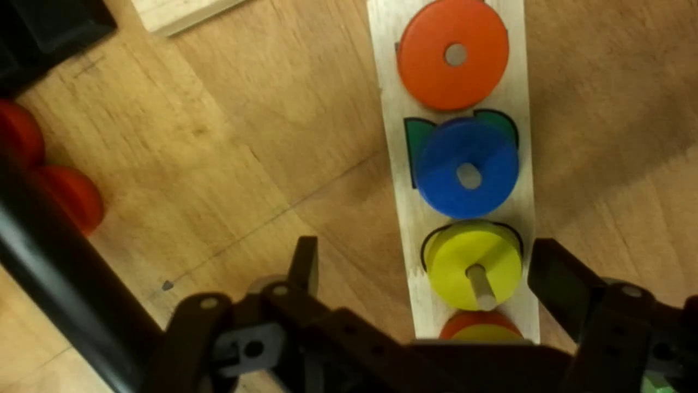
[request] The blue disc located at (466, 169) — depth? Roughly is fine.
[reply] 6 inches.
[request] How far is the orange disc located at (431, 77) from the narrow wooden board located at (431, 319)? Roughly is fine.
[reply] 5 inches.
[request] Now determine: the orange disc located at (431, 77) or the table located at (245, 180), which is farther from the camera?
[reply] The table.
